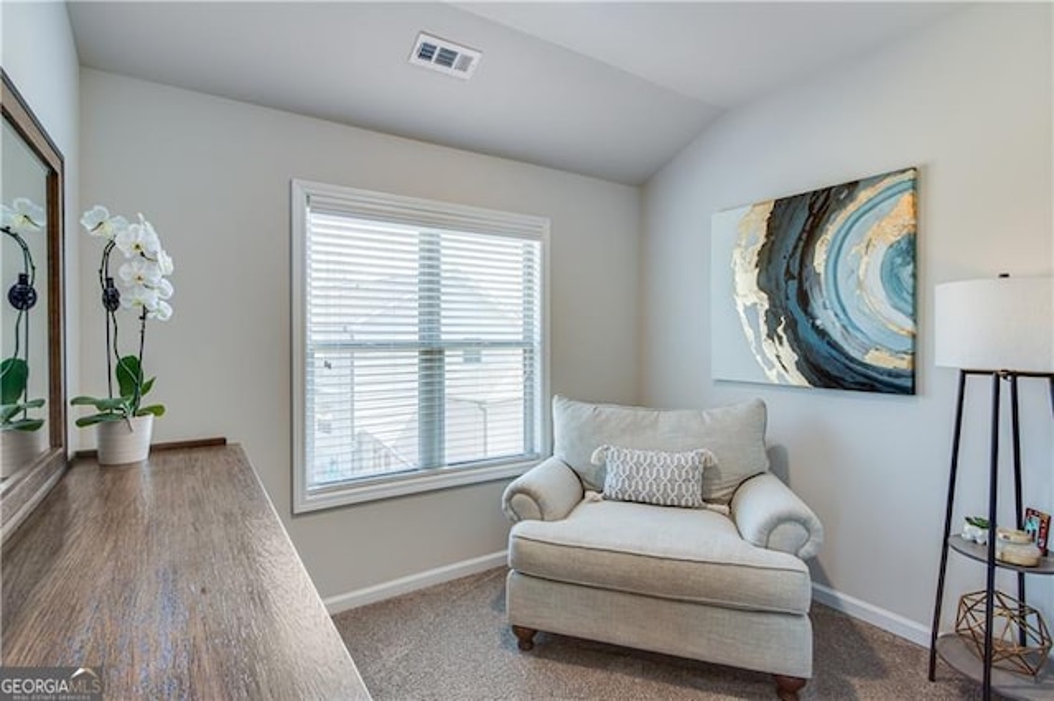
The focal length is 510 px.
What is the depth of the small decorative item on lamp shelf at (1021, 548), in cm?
170.1
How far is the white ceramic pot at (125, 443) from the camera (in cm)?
155.8
